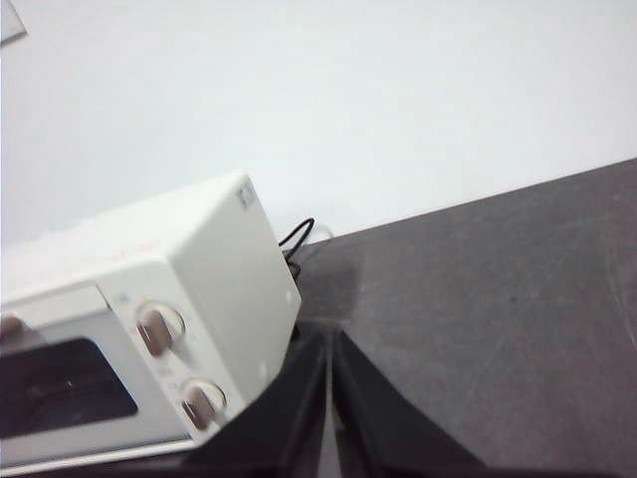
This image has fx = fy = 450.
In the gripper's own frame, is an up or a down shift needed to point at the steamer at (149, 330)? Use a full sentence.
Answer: For pointing at the steamer at (149, 330), the required vertical shift in gripper coordinates is down.
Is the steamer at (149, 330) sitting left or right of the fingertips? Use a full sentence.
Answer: To bring the tool in line with the steamer at (149, 330), nudge it left.
